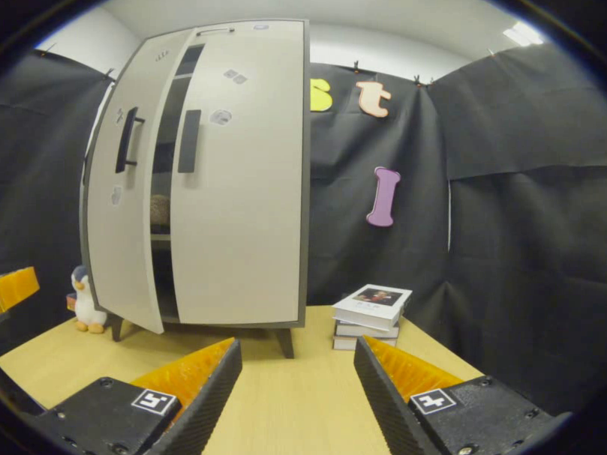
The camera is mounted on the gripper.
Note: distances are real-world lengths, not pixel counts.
Q: Point (383, 183) and point (472, 226): distance?
A: 0.470 m
Q: dist point (311, 158) to point (332, 297)?
A: 0.707 m
Q: Which one is deeper in the image, point (437, 227) or point (472, 226)?
A: Point (437, 227)
Q: camera to point (259, 79) distance pls
A: 0.425 m
Q: Is point (383, 183) more distant from the camera than 2 m?
A: No
Q: distance point (437, 227) and point (448, 199)
A: 0.176 m
Q: How much distance separates the camera from point (448, 199)?
A: 1.031 m
Q: Tell me the distance between the camera and point (311, 158).
A: 1.006 m
